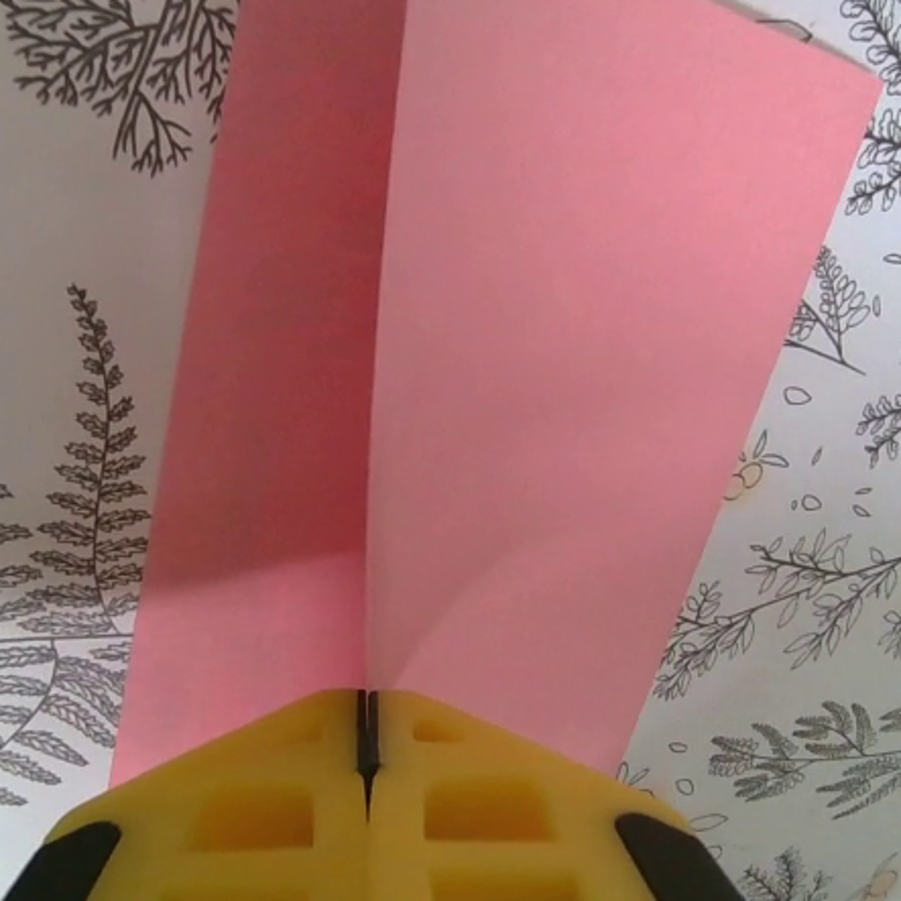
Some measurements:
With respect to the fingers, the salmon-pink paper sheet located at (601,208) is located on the right.
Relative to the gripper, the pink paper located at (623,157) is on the right.
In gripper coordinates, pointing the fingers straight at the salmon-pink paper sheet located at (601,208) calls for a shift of 3.3 centimetres right and 5.3 centimetres up.
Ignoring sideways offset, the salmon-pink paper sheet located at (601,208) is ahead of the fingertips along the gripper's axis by 4.4 centimetres.
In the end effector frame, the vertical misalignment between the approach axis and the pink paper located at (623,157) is 5.9 centimetres up.
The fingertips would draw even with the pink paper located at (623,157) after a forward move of 4.6 centimetres.
